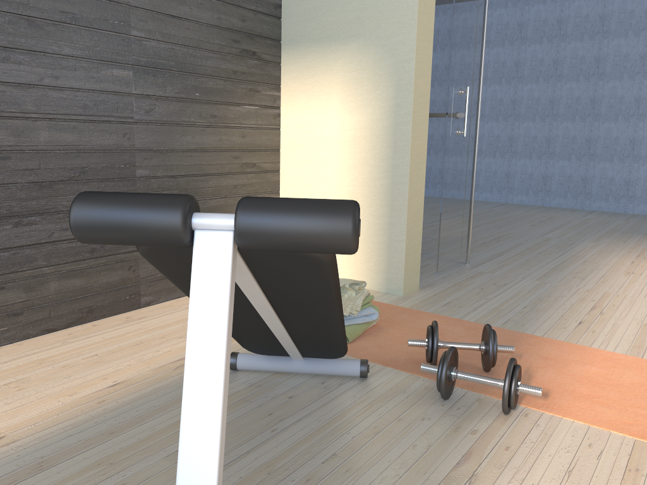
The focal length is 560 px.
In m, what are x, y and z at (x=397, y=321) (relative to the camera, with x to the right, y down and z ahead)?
(0.35, 0.37, 2.63)

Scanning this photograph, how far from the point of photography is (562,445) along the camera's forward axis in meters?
1.58

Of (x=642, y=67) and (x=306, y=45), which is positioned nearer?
(x=306, y=45)

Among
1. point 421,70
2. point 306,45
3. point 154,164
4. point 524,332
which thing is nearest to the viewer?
point 524,332

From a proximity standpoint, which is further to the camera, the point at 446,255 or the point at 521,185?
the point at 521,185

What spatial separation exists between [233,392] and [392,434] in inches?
21.9

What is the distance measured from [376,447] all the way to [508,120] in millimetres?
7019

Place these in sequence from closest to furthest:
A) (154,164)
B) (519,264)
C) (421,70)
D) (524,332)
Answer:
1. (524,332)
2. (154,164)
3. (421,70)
4. (519,264)

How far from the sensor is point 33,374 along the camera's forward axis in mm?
1963

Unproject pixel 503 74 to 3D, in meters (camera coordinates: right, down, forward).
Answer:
(2.47, -2.31, 7.70)

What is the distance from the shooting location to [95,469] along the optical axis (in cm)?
142

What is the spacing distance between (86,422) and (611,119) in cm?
718

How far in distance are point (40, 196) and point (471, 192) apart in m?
2.62

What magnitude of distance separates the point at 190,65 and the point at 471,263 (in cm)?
228

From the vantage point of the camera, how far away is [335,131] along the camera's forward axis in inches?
125

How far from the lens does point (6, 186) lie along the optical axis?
215cm

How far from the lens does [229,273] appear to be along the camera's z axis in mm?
836

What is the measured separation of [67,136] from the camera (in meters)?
2.31

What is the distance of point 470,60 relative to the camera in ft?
11.4

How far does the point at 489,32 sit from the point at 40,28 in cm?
683

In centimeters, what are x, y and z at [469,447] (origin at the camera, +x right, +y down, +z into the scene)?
(41, 57, 156)

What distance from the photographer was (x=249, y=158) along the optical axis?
3207 millimetres

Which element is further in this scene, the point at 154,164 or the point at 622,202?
the point at 622,202
